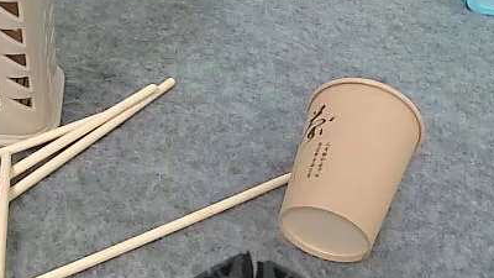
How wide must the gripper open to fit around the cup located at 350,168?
6.2 cm
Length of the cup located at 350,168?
10.8 cm
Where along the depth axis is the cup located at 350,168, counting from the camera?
30.2 cm
